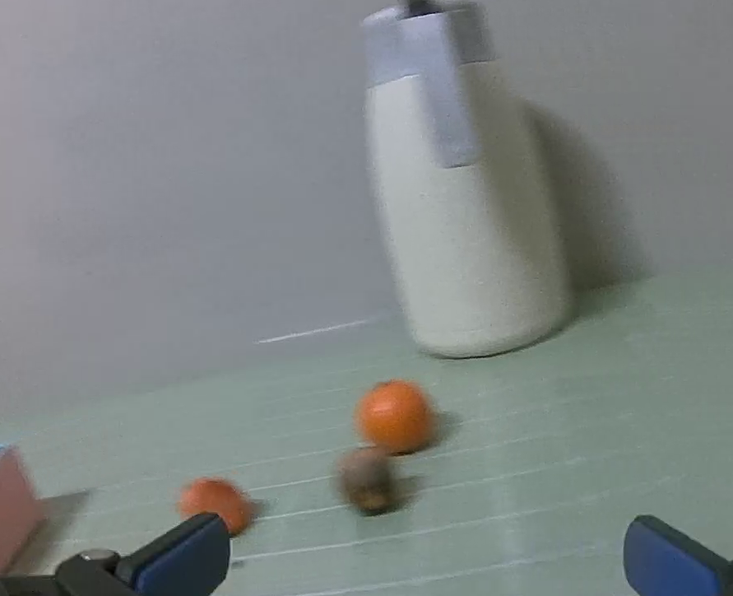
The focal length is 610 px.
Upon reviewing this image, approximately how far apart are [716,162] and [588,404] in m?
0.324

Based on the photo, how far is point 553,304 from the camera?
0.441m

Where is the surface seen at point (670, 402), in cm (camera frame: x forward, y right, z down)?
(29.8, 16.4, 5.4)

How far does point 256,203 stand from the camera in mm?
579

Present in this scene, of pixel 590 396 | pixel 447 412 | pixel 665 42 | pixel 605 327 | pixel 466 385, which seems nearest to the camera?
pixel 590 396

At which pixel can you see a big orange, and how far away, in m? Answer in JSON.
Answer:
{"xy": [394, 416], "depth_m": 0.322}

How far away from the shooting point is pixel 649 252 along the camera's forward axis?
52.5cm

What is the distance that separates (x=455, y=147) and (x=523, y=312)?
13.6 cm

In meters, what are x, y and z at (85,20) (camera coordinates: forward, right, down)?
(0.563, -0.306, -0.304)

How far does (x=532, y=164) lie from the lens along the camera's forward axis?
0.426 meters

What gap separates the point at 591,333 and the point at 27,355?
2.055 ft

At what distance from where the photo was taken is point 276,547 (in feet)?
0.895

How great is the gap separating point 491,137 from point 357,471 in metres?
0.243

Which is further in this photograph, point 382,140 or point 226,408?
point 226,408

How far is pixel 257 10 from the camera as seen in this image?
1.761 feet

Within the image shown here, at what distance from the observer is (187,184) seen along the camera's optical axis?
586 mm

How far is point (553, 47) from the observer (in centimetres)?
50.2

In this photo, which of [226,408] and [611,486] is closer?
[611,486]

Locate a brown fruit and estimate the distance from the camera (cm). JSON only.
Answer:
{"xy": [367, 481], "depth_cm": 27.1}
